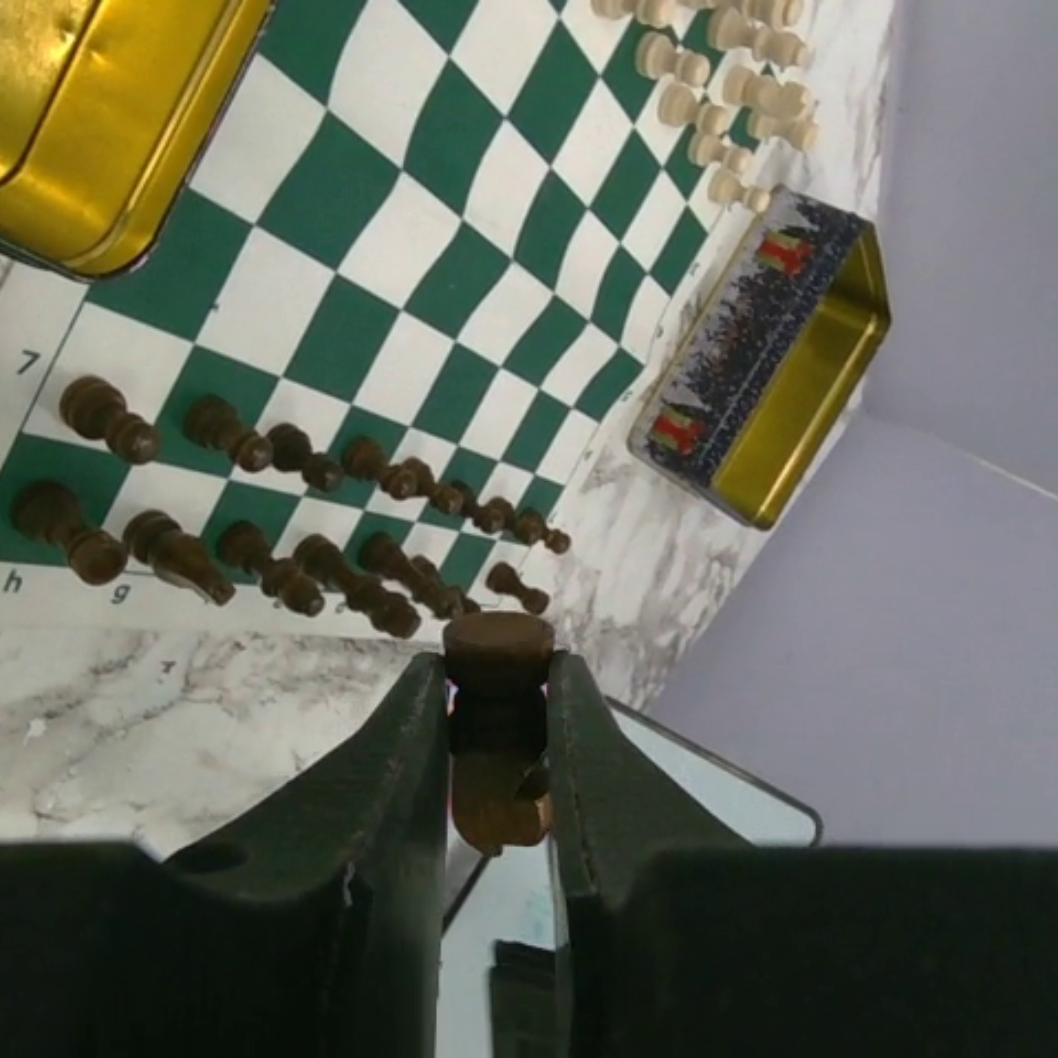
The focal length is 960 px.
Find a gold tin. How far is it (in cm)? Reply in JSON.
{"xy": [783, 340], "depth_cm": 50.5}
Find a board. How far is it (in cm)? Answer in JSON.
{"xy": [446, 225], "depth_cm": 32.1}
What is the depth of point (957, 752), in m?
0.833
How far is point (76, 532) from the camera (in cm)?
24.8
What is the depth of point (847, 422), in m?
0.923
